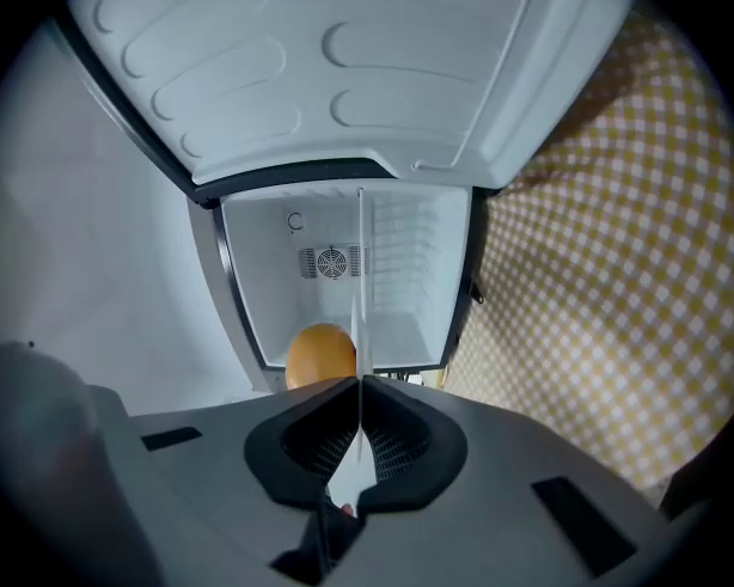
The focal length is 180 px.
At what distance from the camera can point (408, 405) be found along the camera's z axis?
0.238 feet

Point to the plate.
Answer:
(361, 283)

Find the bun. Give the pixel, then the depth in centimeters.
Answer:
(318, 355), 13.6 centimeters

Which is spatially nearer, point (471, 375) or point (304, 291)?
point (471, 375)

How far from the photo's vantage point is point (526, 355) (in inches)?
8.01

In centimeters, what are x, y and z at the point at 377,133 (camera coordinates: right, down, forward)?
(1.1, -16.0, 14.4)

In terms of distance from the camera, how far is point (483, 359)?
30.4cm

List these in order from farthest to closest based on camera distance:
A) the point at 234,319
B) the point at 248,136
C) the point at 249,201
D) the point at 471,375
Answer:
the point at 234,319 > the point at 471,375 > the point at 249,201 > the point at 248,136

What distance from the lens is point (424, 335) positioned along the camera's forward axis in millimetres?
451

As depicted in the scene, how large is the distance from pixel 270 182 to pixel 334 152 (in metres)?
0.096

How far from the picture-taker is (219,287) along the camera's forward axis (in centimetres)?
122.7

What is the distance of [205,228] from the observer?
102.5 centimetres

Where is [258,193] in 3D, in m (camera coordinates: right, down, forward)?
(-0.170, -0.158, 0.236)

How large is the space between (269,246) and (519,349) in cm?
52.6

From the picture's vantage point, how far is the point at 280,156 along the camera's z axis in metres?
0.162

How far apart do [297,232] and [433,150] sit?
1.337ft

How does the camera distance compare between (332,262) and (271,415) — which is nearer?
(271,415)

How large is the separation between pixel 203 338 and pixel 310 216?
1782mm

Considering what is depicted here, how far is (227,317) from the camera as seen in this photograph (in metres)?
1.328
